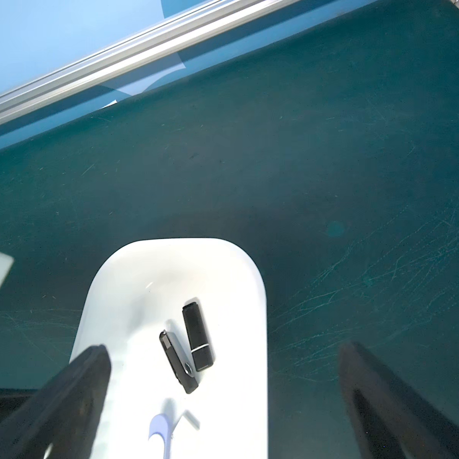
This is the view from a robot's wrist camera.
<question>Moving forward 38 millimetres along where it's aimed, does the hand stay short of the white-lilac swivel drive at (x=161, y=431)? True or false?</question>
<answer>True</answer>
<question>Should the TCP slide left or right to align with the white-lilac swivel drive at (x=161, y=431)?</question>
<answer>Left</answer>
